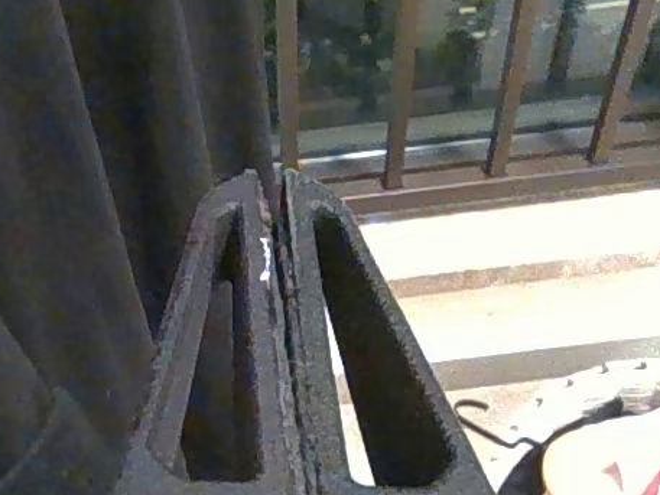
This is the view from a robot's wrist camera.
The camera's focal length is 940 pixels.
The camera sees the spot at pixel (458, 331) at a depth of 127.9 cm.
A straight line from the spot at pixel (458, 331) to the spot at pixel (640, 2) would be 46.1 cm long.
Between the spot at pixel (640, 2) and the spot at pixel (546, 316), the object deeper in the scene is the spot at pixel (546, 316).
